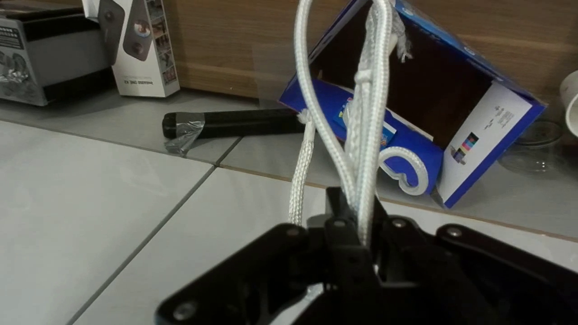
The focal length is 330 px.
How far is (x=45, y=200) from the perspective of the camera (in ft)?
1.35

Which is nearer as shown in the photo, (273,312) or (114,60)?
(273,312)

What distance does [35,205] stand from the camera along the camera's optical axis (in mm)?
403

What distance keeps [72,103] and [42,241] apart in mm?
409

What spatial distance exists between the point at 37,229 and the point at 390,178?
0.46 meters

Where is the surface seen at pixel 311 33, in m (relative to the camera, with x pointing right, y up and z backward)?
(0.038, 0.241, -0.607)

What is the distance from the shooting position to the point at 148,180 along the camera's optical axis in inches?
18.12

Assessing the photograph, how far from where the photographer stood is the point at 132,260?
34.0 cm

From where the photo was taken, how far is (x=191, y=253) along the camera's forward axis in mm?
353

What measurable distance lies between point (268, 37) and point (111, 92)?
0.37 m

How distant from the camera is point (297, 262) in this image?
0.12 m

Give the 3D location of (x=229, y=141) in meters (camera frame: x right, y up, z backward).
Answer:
(-0.107, 0.040, -0.574)

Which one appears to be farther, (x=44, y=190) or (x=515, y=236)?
(x=44, y=190)

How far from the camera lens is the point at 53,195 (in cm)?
42.0

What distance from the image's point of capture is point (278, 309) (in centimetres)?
11.5

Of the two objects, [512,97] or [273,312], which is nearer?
[273,312]

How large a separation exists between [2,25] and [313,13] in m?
0.50
